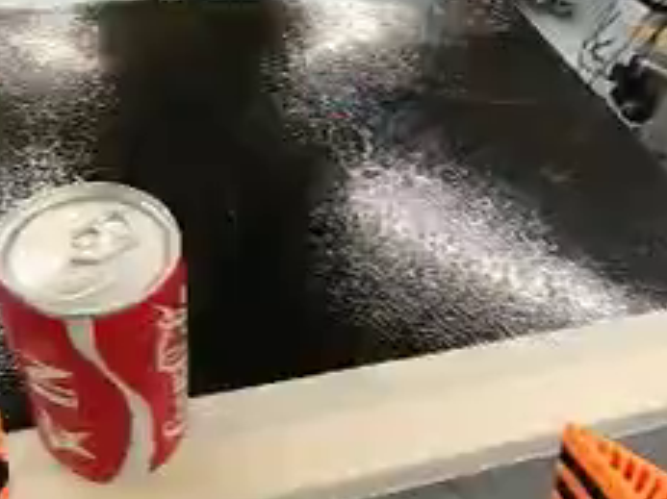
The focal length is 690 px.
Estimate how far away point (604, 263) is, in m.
0.369
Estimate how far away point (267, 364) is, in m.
0.309
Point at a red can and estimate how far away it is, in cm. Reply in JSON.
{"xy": [96, 359], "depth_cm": 21.0}
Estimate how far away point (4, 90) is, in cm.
41.8
